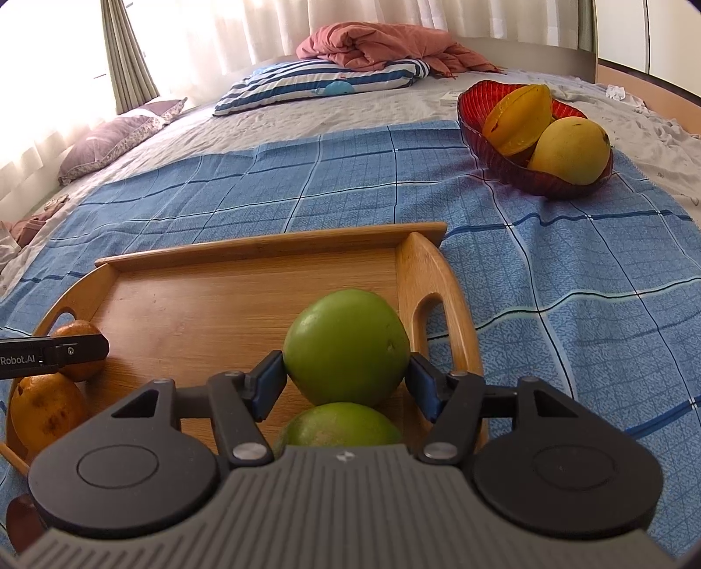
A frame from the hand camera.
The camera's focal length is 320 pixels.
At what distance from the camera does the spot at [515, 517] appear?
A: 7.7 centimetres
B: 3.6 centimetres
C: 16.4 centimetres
B
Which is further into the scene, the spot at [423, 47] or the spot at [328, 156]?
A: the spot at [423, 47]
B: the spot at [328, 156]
A
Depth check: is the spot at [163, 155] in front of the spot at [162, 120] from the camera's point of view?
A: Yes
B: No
A
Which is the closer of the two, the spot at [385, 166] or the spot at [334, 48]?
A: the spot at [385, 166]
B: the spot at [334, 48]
A
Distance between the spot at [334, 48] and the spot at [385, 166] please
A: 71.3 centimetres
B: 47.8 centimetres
A
